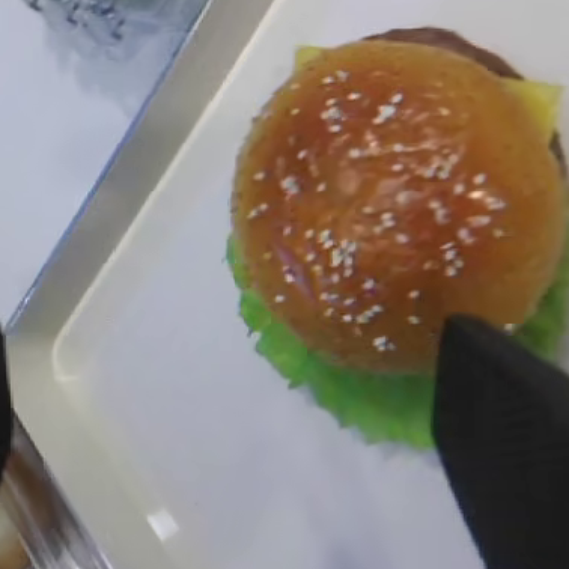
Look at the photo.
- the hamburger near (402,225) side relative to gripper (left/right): right
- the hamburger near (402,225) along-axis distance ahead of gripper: 6 centimetres
